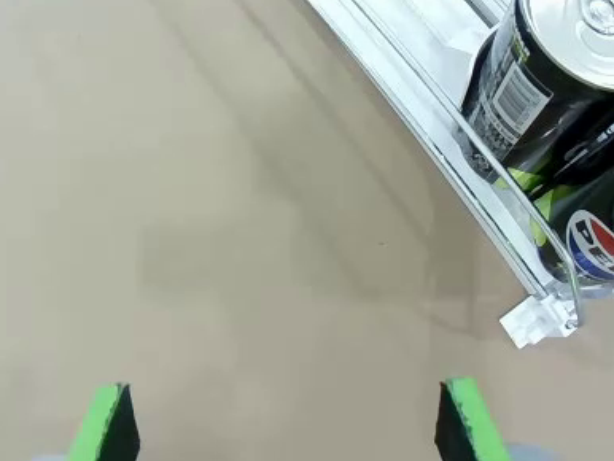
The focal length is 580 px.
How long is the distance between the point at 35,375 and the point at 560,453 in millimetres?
265

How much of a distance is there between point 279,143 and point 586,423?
8.00 inches

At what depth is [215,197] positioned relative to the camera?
274 millimetres

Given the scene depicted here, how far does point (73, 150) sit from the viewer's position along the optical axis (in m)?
0.285

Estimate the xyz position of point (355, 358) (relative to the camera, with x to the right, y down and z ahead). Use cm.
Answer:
(2.2, 5.9, 25.7)

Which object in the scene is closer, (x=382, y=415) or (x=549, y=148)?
(x=549, y=148)

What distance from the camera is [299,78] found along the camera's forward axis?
0.280 meters

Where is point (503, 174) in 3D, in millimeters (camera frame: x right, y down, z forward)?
(80, -23, 223)

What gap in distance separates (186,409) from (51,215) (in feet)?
0.402

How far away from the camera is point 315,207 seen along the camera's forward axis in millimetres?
269

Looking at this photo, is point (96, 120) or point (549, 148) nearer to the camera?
point (549, 148)

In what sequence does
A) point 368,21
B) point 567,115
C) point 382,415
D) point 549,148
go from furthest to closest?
1. point 368,21
2. point 382,415
3. point 549,148
4. point 567,115

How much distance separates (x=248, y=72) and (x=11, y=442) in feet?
0.767

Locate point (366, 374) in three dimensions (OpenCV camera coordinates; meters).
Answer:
(0.027, 0.066, 0.256)

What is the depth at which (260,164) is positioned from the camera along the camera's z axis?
275 millimetres

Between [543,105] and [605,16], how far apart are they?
0.111 ft

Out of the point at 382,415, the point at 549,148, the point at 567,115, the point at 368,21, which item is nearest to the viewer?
the point at 567,115

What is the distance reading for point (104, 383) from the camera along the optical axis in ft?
0.868

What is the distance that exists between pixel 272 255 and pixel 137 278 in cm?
6.8

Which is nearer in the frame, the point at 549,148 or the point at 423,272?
the point at 549,148

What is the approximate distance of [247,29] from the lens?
286 mm

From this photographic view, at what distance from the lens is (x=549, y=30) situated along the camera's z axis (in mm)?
144

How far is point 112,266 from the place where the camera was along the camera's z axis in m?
0.273
